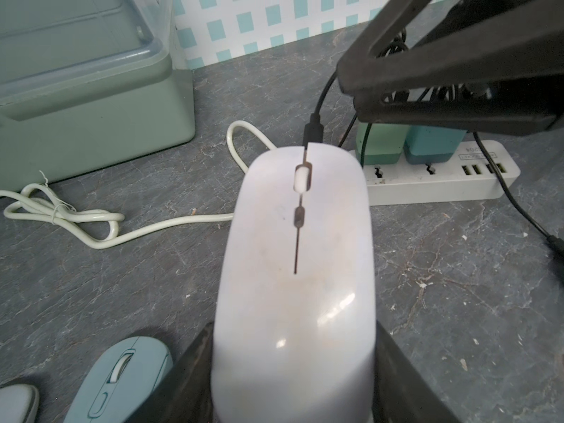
How much more forward travel do the fingers need to be level with the white wireless mouse at pixel (x=9, y=405) in centimeters?
=> 2.9 centimetres
How far are the tips of the gripper jaws from the white power strip at pixel (x=400, y=183) in centimeters?
=> 17.8 centimetres
Sideways, where's the white wireless mouse at pixel (x=9, y=405) compared to the fingertips in centimeters?
=> 20.3 centimetres left
